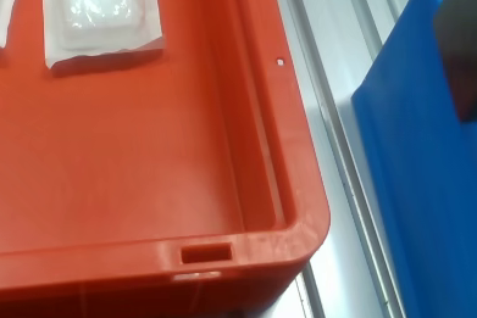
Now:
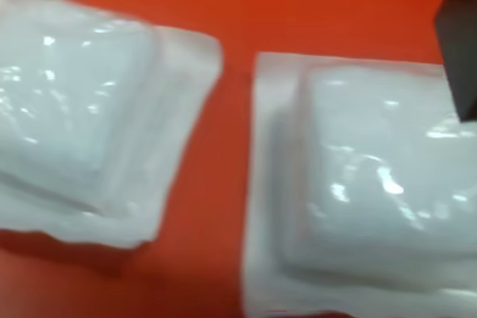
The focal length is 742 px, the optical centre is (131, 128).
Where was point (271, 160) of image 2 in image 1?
[52, 8]
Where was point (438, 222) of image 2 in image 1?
[114, 16]
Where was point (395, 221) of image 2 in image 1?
[98, 17]
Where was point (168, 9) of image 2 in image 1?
out of view
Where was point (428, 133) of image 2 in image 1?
out of view
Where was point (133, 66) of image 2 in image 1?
out of view
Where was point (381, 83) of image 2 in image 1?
out of view
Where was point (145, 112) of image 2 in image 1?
out of view
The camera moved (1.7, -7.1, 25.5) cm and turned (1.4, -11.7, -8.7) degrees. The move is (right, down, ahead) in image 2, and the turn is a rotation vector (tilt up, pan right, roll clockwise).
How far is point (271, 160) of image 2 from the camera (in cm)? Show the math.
Same point in image 1: (52, 8)
Lens distortion: small
With the camera's turn undone = (52, 8) rotated by (-1.4, 11.7, 8.7) degrees = (221, 27)
Disparity in y = 27 − 160 = -133 px
Pixels from centre = 27 − 128 = -101 px
Depth = (focal length × move down − pixels from centre × move ahead) / disparity = (742 × (-7.1) − (-101) × 25.5) / (-133) = (-5268.2 − (-2575.5)) / (-133) = -2692.7 / (-133) = 20.2 cm
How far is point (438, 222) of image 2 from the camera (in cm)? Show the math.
Same point in image 1: (114, 16)
Lens distortion: small
With the camera's turn undone = (114, 16) rotated by (-1.4, 11.7, 8.7) degrees = (282, 43)
Disparity in y = 43 − 222 = -179 px
Pixels from centre = 43 − 128 = -85 px
Depth = (focal length × move down − pixels from centre × move ahead) / disparity = (742 × (-7.1) − (-85) × 25.5) / (-179) = (-5268.2 − (-2167.5)) / (-179) = -3100.7 / (-179) = 17.3 cm
